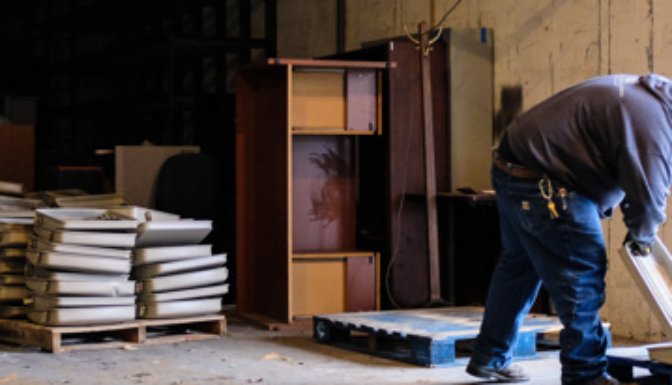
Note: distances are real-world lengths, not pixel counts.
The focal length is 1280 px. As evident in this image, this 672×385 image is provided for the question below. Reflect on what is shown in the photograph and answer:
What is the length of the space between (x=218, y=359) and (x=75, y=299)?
0.98 m

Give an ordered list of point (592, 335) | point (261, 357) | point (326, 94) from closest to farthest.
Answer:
point (592, 335) < point (261, 357) < point (326, 94)

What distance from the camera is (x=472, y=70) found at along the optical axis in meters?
8.94

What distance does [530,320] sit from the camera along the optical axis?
733 cm

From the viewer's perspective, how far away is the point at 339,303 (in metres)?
8.56

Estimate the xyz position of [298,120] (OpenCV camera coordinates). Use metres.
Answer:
(-0.25, -0.47, 8.40)

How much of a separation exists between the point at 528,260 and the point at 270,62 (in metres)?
2.89

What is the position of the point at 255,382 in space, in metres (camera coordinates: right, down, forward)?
(-0.39, 0.92, 6.26)

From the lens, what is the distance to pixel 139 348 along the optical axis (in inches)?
294

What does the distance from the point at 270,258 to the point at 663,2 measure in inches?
121

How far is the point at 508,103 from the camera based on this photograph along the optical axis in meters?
8.87

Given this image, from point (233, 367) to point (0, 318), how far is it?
1.95m

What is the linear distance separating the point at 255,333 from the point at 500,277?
253 centimetres

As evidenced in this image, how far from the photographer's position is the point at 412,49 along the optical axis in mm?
8707

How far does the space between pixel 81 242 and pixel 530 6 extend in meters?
3.41

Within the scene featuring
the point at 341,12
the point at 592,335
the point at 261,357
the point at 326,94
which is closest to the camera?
the point at 592,335

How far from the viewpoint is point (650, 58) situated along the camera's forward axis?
24.9 ft

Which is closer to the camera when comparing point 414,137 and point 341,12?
point 414,137

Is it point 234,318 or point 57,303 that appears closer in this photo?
point 57,303

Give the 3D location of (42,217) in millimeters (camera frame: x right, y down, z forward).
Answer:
(-1738, 149, 7593)

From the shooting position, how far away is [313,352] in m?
7.32

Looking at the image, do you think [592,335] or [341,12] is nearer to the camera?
[592,335]

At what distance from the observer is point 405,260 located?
28.3ft
